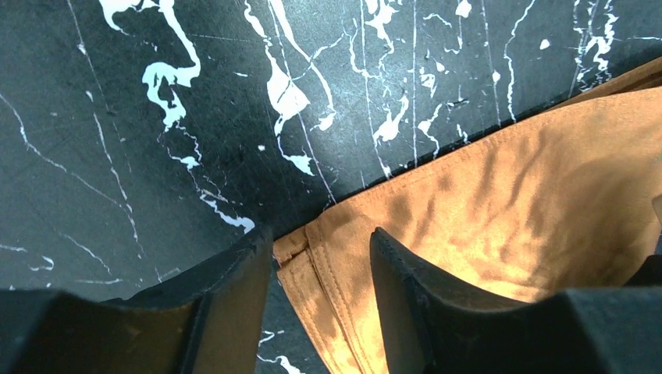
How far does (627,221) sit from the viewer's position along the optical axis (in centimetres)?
23.2

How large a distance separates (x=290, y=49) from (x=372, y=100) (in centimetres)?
4.0

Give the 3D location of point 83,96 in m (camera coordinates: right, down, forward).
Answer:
(-0.081, -0.031, 0.111)

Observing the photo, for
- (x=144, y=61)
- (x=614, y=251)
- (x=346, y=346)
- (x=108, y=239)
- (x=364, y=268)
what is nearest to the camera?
(x=144, y=61)

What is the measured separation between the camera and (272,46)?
0.121 m

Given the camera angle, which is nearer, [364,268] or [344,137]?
[344,137]

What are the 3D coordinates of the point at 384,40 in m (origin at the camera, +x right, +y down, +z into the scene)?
(0.023, -0.059, 0.132)

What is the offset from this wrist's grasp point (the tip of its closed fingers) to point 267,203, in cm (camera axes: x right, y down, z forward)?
(-2.3, -1.2, 0.1)

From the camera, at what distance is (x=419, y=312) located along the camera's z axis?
6.8 centimetres

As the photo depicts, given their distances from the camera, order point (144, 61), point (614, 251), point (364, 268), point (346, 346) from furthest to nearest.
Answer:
point (614, 251) > point (346, 346) > point (364, 268) > point (144, 61)

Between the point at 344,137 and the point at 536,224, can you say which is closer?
the point at 344,137

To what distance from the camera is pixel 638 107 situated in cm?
16.8

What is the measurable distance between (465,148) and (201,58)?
0.123 metres

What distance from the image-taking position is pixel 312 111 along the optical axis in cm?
13.7

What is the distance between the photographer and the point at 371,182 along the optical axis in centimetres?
16.0

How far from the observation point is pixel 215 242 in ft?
0.497

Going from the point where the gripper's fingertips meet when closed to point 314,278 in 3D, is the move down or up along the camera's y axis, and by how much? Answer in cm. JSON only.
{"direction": "down", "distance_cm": 2.8}

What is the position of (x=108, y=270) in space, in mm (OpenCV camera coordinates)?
(-93, 34, 143)

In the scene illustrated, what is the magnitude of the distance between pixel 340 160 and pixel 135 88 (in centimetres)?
8.3

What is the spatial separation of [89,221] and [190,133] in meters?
0.054

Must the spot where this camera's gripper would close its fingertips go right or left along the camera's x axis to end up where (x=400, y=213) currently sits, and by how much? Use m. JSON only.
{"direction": "right", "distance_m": 0.040}

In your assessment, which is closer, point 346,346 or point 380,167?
point 380,167

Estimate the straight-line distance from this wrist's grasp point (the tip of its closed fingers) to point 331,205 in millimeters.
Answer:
16

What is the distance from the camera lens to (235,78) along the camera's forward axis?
122 mm

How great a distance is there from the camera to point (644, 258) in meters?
0.248

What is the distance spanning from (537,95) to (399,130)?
0.075m

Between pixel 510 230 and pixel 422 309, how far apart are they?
16.5 centimetres
